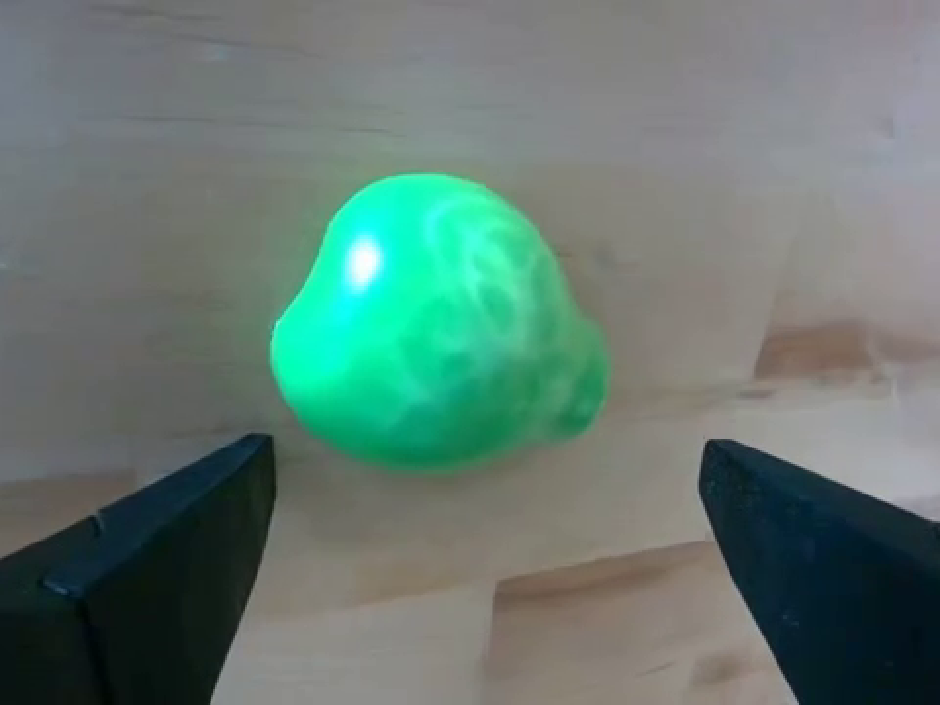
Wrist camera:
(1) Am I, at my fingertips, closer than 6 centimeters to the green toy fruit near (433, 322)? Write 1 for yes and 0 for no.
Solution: 1
